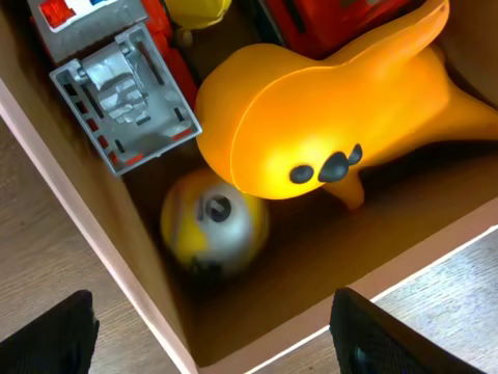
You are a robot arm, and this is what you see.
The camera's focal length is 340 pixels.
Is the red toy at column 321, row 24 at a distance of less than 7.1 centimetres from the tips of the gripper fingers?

No.

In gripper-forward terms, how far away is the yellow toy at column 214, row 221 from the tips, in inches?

Around 3 inches forward.

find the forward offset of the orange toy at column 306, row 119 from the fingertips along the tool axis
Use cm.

That'd be 5 centimetres.

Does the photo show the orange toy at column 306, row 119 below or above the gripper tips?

The orange toy at column 306, row 119 appears above the gripper tips in the photo.

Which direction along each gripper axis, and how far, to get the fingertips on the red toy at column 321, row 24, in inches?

In the end effector's own frame, reaching the red toy at column 321, row 24 takes a move of 2 inches to the right, 3 inches up and 4 inches forward.

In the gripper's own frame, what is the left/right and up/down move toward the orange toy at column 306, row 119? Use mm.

Aligning the claw with the orange toy at column 306, row 119 in the end effector's frame takes 33 millimetres to the right and 41 millimetres up.

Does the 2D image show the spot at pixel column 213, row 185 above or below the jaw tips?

In the 2D image, the spot at pixel column 213, row 185 is above the jaw tips.

